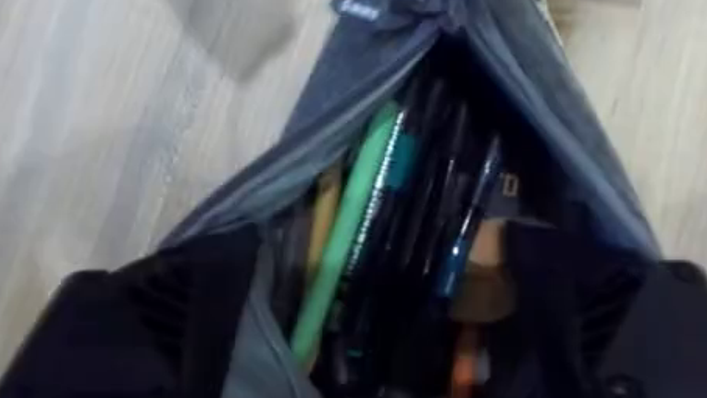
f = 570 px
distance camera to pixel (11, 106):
10.6 in.
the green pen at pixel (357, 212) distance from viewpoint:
9.0 in.
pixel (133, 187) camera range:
10.4 in.
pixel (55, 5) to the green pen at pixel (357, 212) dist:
6.9 in.
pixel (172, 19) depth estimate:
10.6 in.
